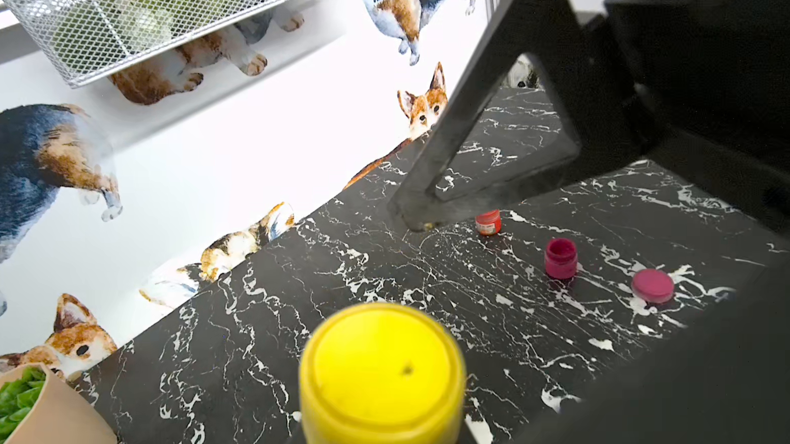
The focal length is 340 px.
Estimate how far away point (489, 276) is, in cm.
42.6
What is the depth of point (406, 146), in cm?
81.7
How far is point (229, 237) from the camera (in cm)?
64.5
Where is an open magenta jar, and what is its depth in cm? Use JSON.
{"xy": [559, 259], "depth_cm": 38.0}
